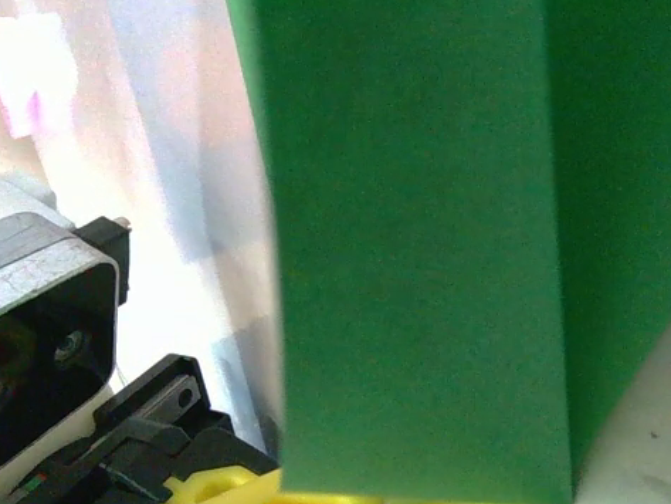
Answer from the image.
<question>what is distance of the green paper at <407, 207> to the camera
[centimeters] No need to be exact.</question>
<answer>That's 5 cm.</answer>
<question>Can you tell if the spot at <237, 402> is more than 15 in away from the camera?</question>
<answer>no</answer>
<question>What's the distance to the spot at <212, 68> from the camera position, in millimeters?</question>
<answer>The camera is 116 mm from the spot at <212, 68>.</answer>
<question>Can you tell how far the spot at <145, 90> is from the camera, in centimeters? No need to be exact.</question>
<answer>That's 16 cm.</answer>
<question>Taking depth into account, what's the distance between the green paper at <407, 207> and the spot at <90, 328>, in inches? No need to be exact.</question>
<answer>Roughly 4 in in a straight line.</answer>
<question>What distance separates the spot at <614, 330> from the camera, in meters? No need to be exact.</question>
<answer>The camera is 0.05 m from the spot at <614, 330>.</answer>
